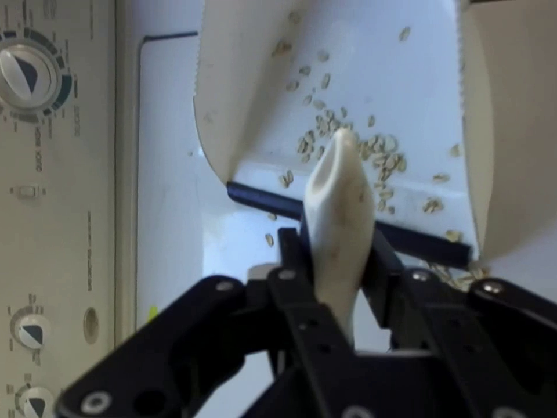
please estimate depth for the white dustpan at pixel [386, 40]
(in cm) Number only.
26.9
Given the spot at pixel [509, 50] and the spot at pixel [144, 154], return the one farther from the camera.
spot at pixel [144, 154]
I want the one farther from the camera, the spot at pixel [420, 55] or the spot at pixel [402, 390].
spot at pixel [420, 55]
which is deeper the spot at pixel [104, 366] or the spot at pixel [146, 110]
spot at pixel [146, 110]
